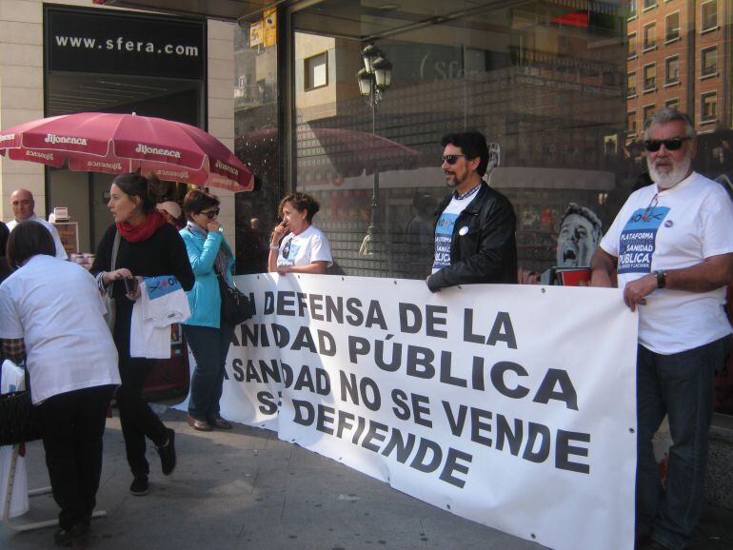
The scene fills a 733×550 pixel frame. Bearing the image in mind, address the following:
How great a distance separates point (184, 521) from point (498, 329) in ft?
6.65

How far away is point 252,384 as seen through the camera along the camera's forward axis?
6.49 m

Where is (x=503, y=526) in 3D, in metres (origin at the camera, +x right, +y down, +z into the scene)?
(0.70, 1.28, 4.22)

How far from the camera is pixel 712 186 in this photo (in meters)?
3.76

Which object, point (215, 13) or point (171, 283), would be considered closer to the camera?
point (171, 283)

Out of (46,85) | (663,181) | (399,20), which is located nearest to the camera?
(663,181)

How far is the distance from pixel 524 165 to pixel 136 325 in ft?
11.1

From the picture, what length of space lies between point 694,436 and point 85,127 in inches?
195

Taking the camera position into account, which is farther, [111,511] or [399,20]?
[399,20]

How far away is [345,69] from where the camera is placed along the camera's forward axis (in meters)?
8.70

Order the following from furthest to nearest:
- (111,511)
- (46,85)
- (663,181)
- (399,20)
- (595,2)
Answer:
(46,85)
(399,20)
(595,2)
(111,511)
(663,181)

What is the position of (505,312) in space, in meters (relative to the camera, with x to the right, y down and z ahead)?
(0.71, 0.19, 4.23)

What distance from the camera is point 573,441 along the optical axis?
12.8 feet

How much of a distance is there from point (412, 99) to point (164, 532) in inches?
191

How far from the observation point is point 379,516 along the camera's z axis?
457 cm

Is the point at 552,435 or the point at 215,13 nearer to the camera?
the point at 552,435

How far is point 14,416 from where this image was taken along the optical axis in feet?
13.3

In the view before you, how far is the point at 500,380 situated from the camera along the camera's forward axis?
425 centimetres

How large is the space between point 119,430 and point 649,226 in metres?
4.47

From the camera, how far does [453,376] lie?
452cm

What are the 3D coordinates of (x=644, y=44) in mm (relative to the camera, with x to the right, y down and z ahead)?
(1919, -1591, 5711)

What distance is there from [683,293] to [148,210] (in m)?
3.01

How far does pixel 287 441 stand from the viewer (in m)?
6.05
